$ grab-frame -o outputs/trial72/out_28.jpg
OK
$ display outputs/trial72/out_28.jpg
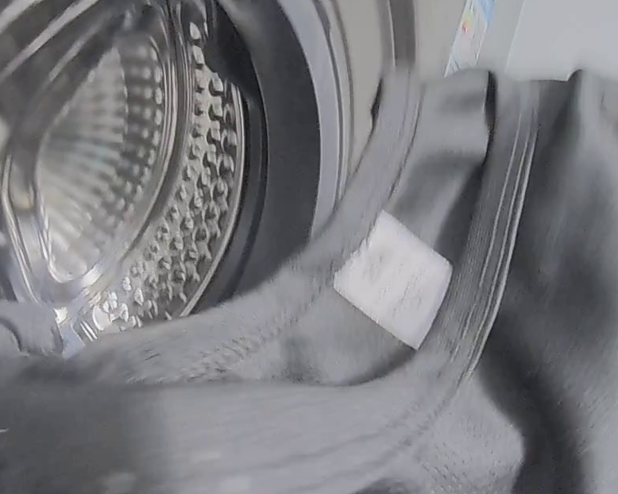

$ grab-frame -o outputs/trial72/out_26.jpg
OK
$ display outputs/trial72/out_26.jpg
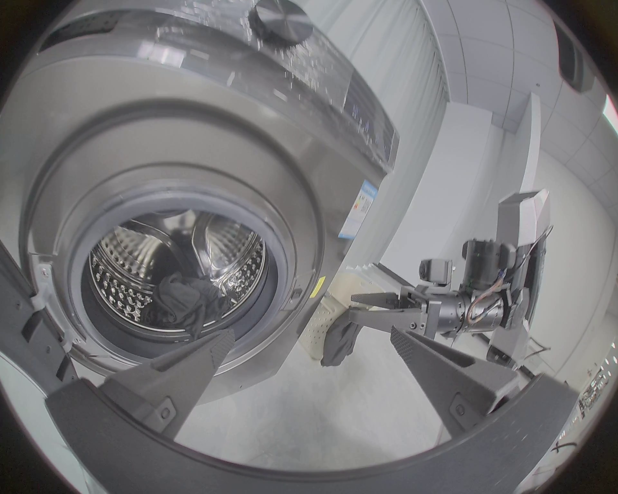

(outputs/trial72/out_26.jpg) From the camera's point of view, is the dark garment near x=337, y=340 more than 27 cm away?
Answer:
yes
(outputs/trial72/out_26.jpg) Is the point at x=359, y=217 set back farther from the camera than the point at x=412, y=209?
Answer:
no
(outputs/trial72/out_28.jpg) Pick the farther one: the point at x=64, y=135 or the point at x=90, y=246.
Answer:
the point at x=90, y=246
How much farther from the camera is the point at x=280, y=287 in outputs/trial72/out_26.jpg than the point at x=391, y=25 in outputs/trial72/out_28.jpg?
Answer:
5.7 cm
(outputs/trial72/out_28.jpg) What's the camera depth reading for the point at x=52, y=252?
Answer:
41.5 cm
